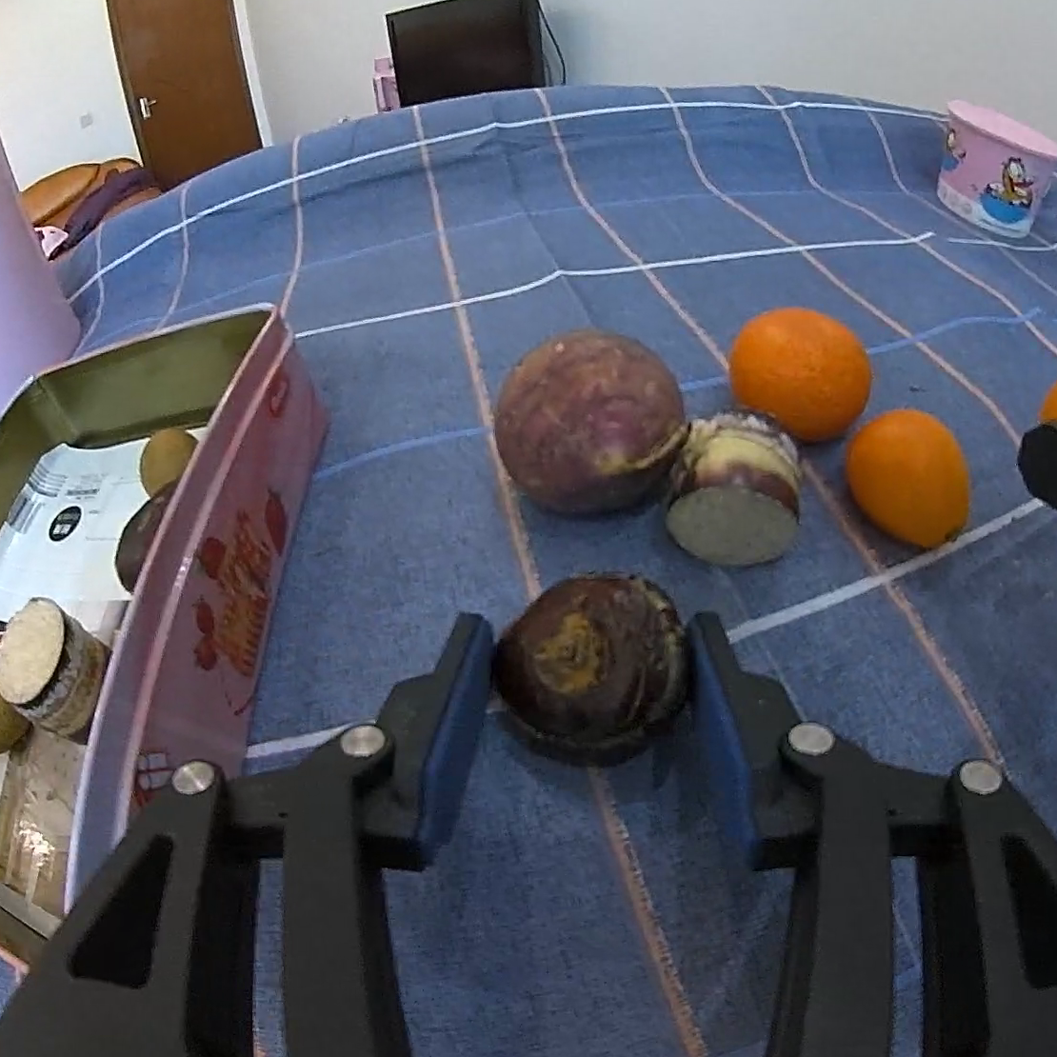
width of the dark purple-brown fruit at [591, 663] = 1.5 inches.
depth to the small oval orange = 5.3 inches.
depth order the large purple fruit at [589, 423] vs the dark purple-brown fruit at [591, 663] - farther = The large purple fruit.
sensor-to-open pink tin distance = 4.5 inches.
